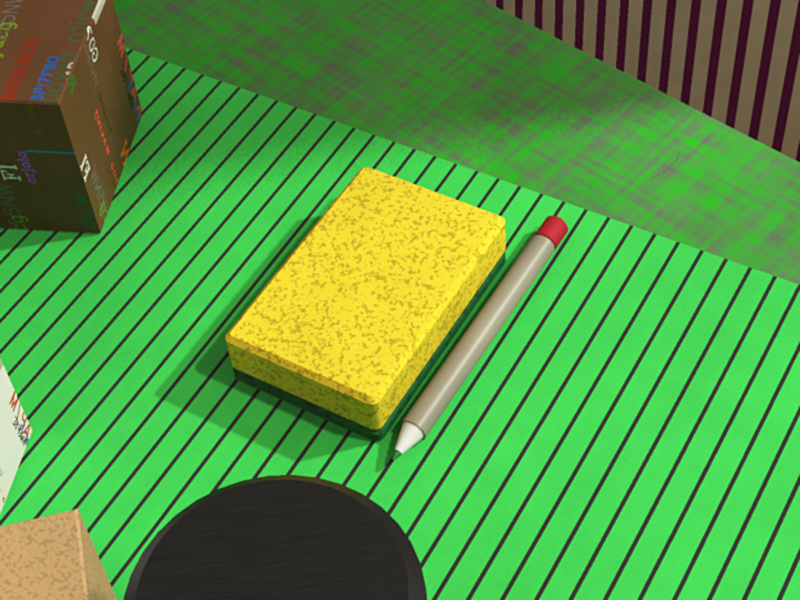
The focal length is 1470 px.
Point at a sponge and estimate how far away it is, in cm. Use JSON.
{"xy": [368, 302], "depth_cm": 52.0}
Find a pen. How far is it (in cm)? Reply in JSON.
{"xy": [479, 335], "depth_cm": 52.7}
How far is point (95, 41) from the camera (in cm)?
56.4
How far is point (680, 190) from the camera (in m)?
0.580
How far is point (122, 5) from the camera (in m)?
0.677
